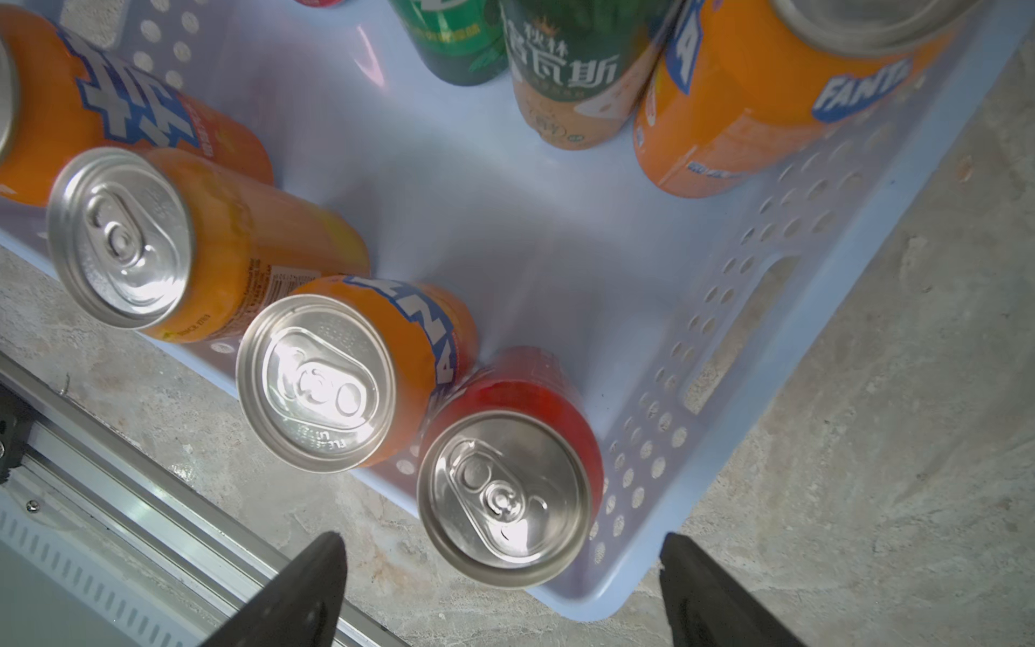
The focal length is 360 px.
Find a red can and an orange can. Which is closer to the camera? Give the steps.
Red can: at (512, 463), depth ~ 10.0 cm
Orange can: at (81, 102), depth ~ 13.3 cm
Depths: 10.0 < 13.3
Closer to the camera: red can
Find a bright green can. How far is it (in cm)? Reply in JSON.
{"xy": [454, 30], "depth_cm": 15.6}
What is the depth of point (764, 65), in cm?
9.4
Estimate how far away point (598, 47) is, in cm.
11.4
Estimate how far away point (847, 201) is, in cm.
12.4
